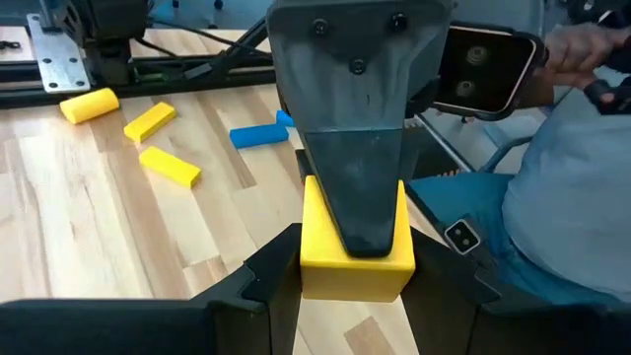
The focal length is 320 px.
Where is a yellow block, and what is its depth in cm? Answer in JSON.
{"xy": [156, 117], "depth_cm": 45.7}
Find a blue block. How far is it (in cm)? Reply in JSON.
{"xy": [270, 133], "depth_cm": 52.0}
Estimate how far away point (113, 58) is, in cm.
44.0
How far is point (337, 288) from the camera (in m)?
0.095
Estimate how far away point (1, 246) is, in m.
0.313
